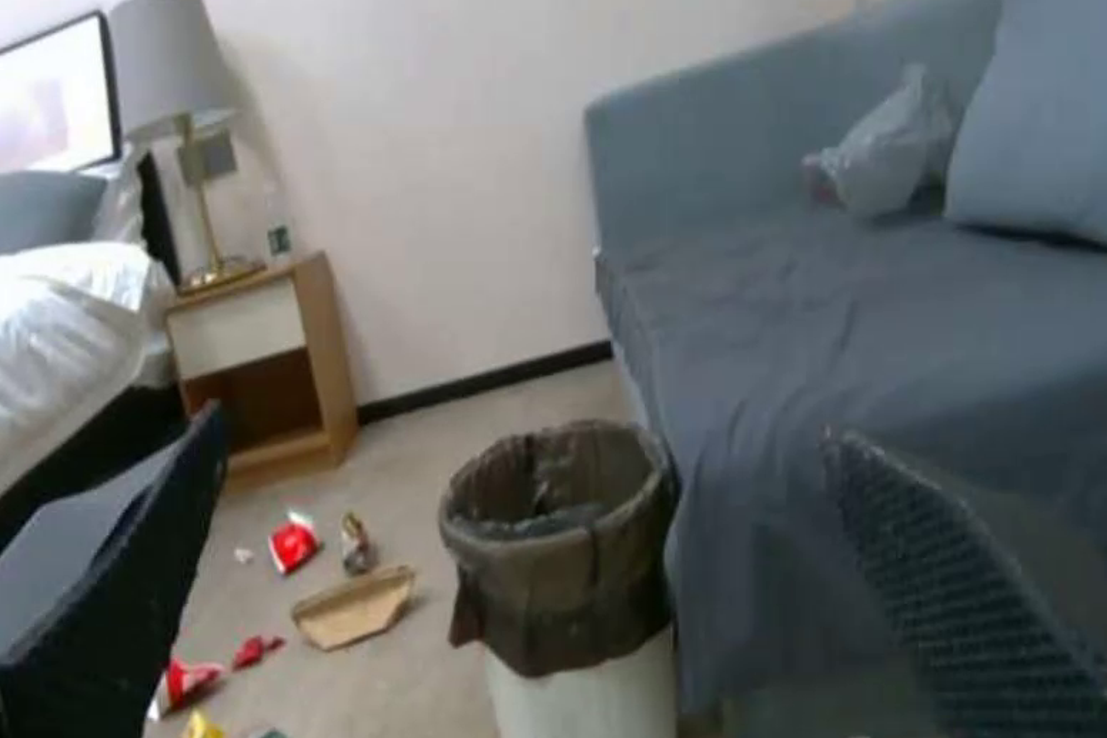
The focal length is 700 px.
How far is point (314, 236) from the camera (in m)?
2.044
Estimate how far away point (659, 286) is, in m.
1.150
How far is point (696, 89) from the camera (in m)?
1.756
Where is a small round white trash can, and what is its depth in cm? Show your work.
Position in the image: (589, 735)
Endpoints: (501, 737), (676, 717)
Apparent size = √((676 - 501)² + (737 - 717)²) = 176 px
Real size ≈ 18.7 cm
Distance = focal length × real size / apparent size = 700 × 18.7 / 176 = 74.4 cm
